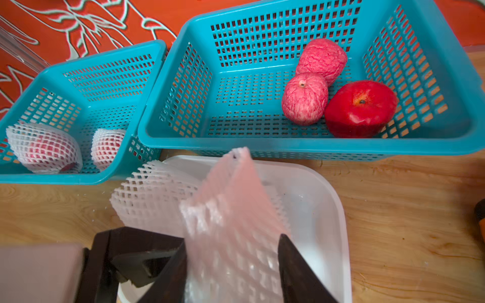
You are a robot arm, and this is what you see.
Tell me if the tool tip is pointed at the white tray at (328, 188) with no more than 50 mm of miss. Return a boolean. false
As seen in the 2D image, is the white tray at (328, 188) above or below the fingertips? above
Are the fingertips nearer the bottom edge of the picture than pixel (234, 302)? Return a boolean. false
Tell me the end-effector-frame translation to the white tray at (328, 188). 93 mm to the right / 26 mm down / 77 mm forward
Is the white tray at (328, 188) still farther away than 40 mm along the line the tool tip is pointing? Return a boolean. true
